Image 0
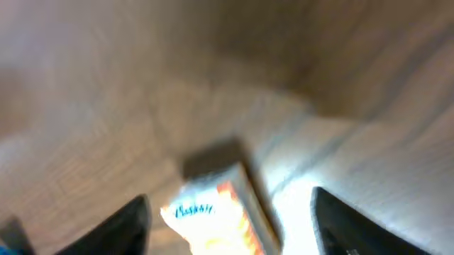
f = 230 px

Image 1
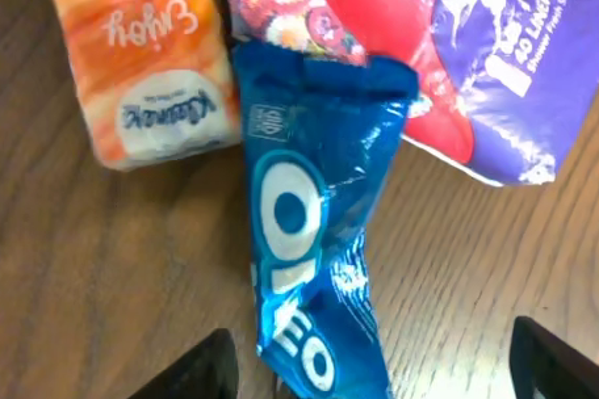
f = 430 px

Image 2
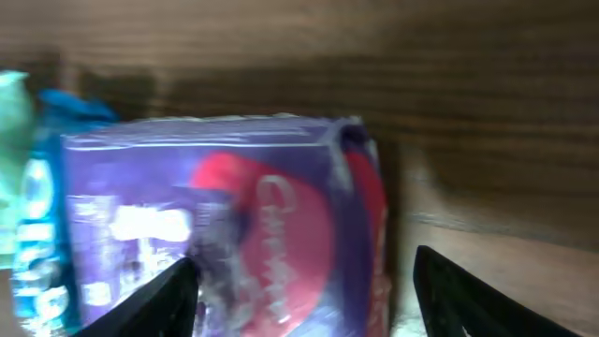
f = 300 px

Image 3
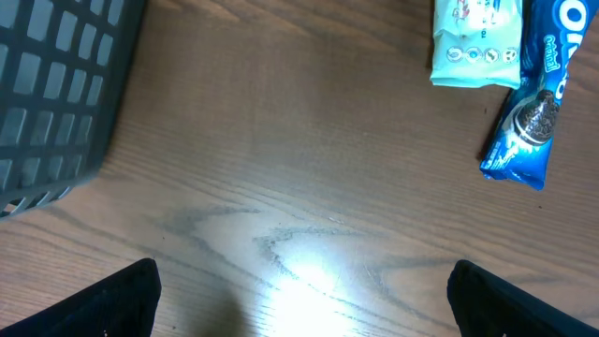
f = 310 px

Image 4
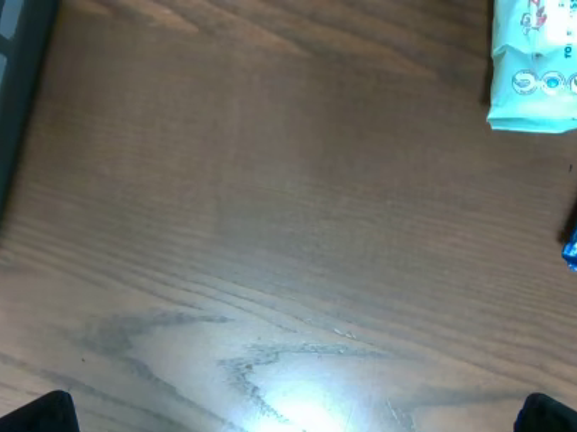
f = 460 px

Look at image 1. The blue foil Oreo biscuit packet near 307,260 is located 5.0 cm from the end effector's fingertips.
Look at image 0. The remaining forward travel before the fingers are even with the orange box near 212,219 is 2.3 cm.
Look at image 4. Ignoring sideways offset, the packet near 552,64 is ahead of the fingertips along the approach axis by 21.1 cm.
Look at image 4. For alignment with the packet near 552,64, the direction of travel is right.
